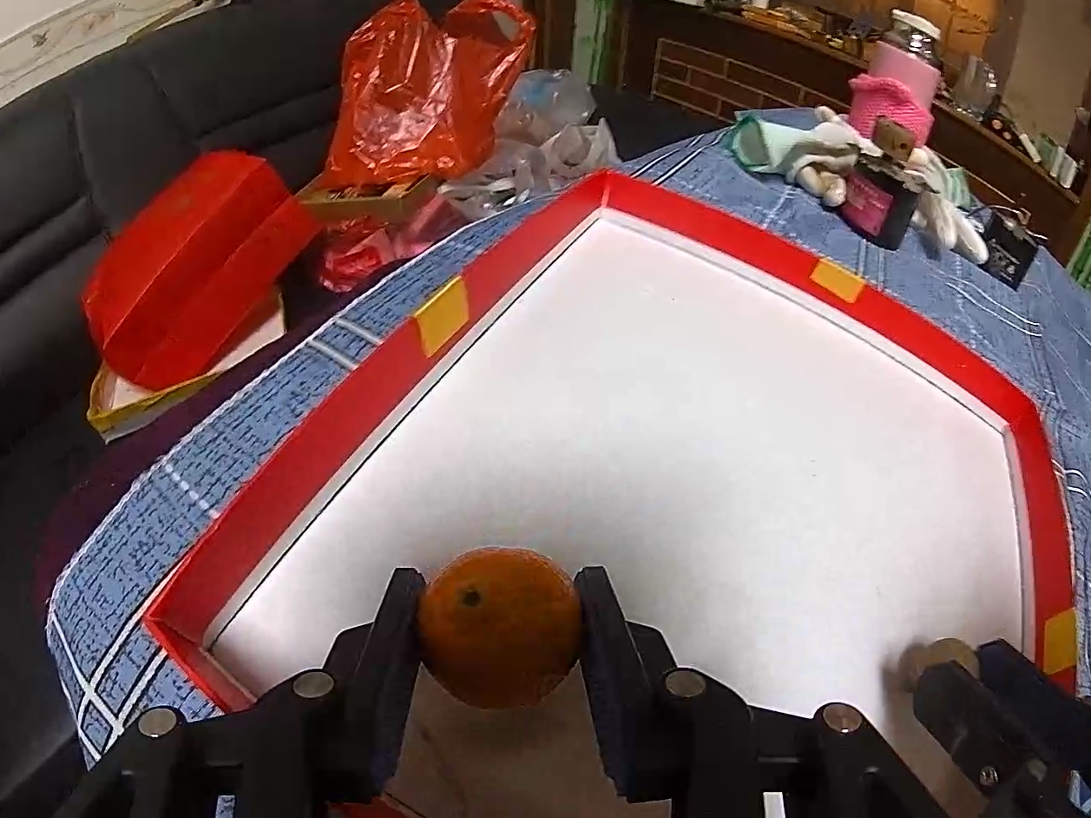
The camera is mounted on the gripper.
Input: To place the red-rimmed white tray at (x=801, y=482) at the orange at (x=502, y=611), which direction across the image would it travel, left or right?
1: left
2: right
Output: 1
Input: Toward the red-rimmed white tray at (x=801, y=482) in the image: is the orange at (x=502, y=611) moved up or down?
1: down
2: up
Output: 2
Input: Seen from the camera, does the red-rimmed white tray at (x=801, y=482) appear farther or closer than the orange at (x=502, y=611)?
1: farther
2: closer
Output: 1
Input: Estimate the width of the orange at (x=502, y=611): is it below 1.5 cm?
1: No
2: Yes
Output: 1
